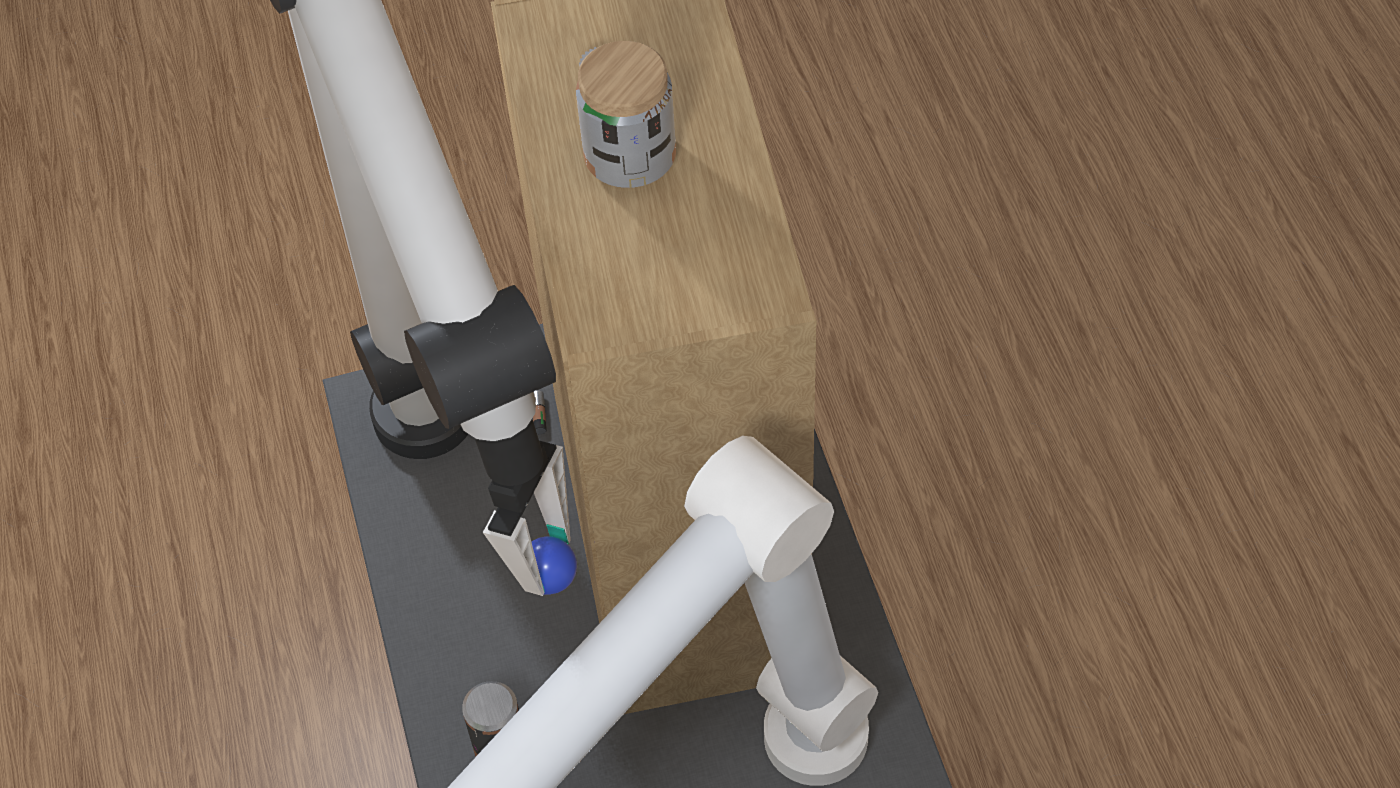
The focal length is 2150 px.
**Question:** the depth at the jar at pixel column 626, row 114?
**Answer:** 1.7 meters

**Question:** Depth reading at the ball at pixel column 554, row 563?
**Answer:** 2.0 meters

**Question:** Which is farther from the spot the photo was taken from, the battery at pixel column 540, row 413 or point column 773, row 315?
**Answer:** the battery at pixel column 540, row 413

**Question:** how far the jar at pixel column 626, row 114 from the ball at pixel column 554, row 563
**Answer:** 0.5 meters

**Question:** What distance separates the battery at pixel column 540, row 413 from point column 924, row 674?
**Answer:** 1.0 meters

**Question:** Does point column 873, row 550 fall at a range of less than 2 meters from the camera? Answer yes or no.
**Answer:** no

